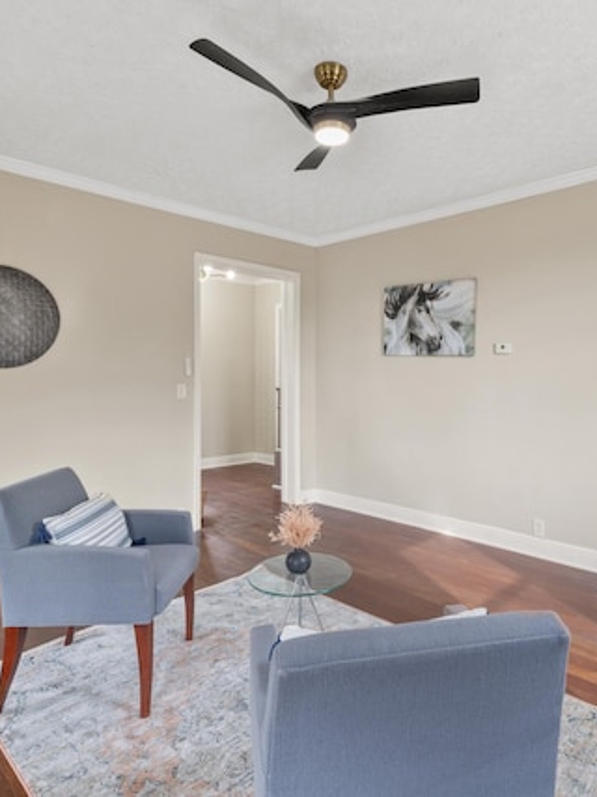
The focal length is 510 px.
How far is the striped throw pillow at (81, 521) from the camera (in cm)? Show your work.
Edge pixels: (41, 524), (127, 524)
Real span ≈ 39.1 cm
Apparent span = 127 − 41 = 86 px
Distance = focal length × real span ÷ apparent span = 510 × 39.1 ÷ 86 = 231.9 cm
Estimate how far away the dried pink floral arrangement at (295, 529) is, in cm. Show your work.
Edge pixels: (269, 533), (321, 533)
Real span ≈ 22.9 cm
Apparent span = 321 − 269 = 52 px
Distance = focal length × real span ÷ apparent span = 510 × 22.9 ÷ 52 = 224.6 cm
